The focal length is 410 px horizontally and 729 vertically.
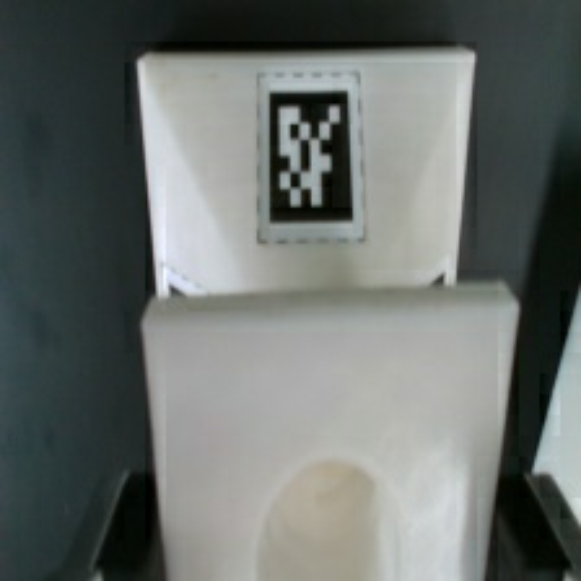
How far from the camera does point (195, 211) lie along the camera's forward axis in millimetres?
110

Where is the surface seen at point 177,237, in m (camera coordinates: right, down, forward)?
(-0.032, -0.007, 0.112)

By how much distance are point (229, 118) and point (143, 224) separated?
34mm

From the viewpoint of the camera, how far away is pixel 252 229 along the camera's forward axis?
109mm

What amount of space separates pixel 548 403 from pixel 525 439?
10 millimetres

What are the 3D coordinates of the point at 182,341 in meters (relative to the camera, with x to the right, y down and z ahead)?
(-0.021, 0.006, 0.079)

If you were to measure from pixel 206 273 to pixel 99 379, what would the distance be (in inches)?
1.85

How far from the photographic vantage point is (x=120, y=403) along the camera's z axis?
13.4cm

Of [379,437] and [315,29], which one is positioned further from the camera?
[315,29]

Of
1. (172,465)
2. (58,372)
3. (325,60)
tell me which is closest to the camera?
(172,465)

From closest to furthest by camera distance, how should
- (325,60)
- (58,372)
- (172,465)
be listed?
(172,465)
(325,60)
(58,372)

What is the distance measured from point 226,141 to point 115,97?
0.107ft

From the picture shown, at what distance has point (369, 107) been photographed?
0.11 m

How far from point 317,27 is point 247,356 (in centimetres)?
5.9

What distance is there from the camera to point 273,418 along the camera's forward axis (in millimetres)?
82

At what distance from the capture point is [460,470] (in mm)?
86

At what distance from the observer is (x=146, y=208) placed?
120 millimetres

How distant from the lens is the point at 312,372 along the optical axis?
0.264 feet

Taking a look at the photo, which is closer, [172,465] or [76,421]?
[172,465]

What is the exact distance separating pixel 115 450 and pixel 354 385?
0.306ft

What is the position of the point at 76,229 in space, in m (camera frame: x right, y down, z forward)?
(-0.064, -0.009, 0.120)

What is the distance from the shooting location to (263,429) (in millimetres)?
82
